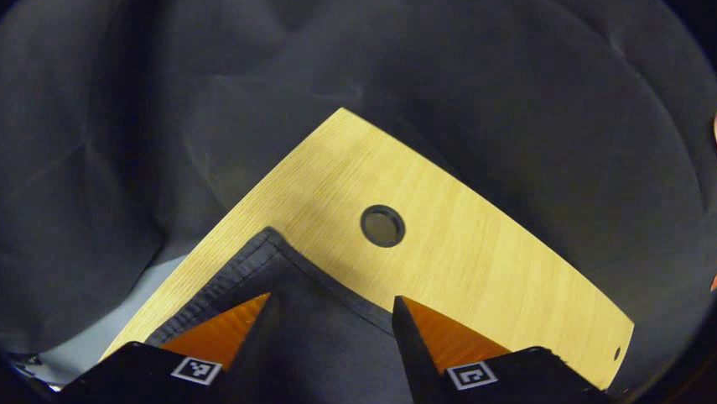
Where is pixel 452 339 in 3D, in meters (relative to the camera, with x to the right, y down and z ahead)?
(0.043, 0.070, 0.101)

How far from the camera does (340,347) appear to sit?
0.709 feet

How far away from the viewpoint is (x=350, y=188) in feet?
1.003

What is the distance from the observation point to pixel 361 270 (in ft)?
0.874

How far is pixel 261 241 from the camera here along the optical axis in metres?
0.238

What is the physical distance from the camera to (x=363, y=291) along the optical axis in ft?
0.841

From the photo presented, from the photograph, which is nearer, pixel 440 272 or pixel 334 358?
pixel 334 358

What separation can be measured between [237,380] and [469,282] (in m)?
0.296

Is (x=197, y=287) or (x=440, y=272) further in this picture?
(x=440, y=272)

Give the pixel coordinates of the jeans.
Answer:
(323,354)

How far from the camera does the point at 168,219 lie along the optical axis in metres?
0.626

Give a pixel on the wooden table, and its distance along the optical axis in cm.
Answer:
(474, 279), 30.5 cm

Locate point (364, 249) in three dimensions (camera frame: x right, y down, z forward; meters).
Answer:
(0.007, 0.056, 0.278)

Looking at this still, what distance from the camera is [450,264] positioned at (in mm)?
304

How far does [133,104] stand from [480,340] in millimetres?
547

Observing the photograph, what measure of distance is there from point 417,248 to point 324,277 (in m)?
0.116

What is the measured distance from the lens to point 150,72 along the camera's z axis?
29.9 centimetres

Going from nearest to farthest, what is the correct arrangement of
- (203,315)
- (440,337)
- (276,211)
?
(440,337) → (203,315) → (276,211)
